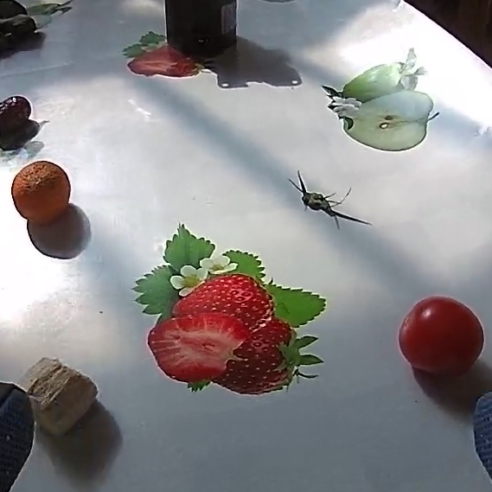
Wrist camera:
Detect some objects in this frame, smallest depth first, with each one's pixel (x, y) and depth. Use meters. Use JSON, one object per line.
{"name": "beige cork piece", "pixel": [60, 395], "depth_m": 0.168}
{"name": "red tomato", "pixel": [443, 335], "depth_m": 0.182}
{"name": "small orange fruit", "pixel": [41, 191], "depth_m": 0.243}

